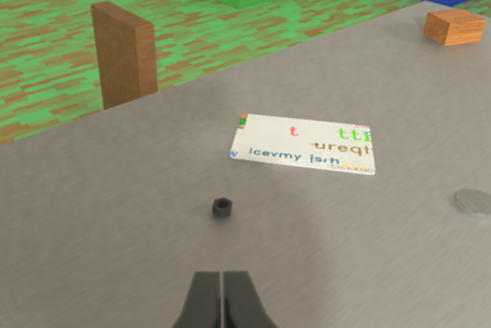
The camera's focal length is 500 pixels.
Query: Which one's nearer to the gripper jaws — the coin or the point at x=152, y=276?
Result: The point at x=152, y=276.
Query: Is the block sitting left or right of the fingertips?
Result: Right.
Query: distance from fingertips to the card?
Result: Approx. 7.7 in.
